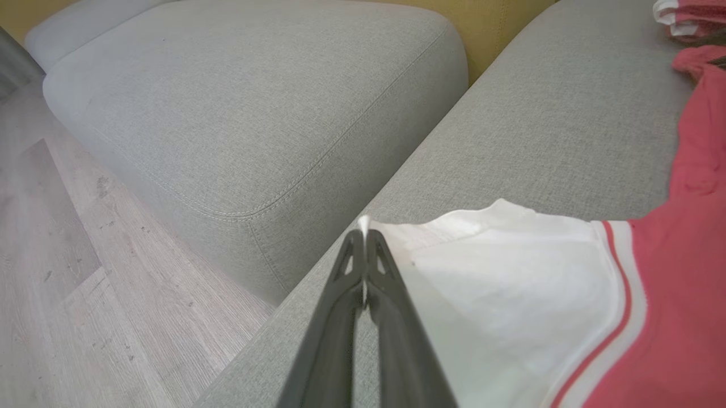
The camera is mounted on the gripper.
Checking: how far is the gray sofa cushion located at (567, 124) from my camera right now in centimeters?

23.0 cm.

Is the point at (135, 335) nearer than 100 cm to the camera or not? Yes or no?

Yes.

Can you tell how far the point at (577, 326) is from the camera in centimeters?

14.3 cm.

